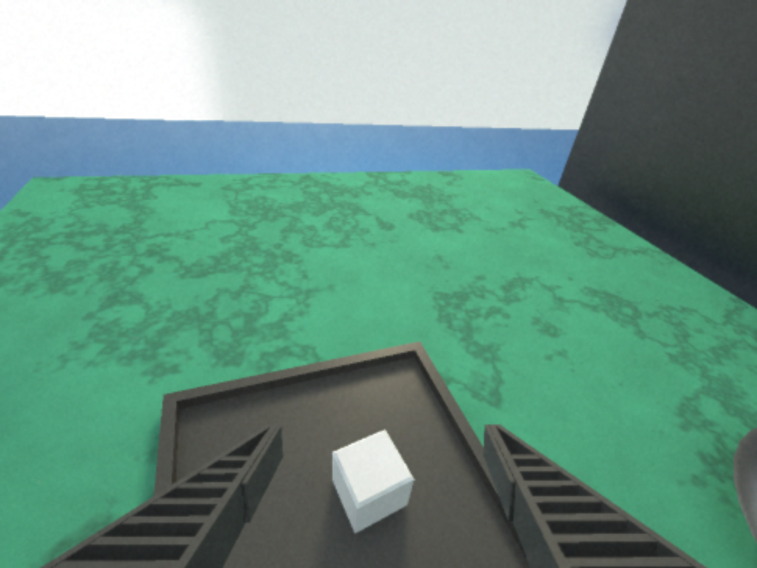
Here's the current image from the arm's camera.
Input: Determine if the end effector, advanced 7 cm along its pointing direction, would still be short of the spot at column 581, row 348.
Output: yes
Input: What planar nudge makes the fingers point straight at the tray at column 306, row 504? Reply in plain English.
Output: Go 3.9 cm to the left and 6.3 cm down.
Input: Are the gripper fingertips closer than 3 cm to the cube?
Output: no
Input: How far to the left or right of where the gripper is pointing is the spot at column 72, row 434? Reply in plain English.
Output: Best guess: 16.7 cm to the left.
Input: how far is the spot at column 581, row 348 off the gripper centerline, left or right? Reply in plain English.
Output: Estimate: 14.9 cm to the right.
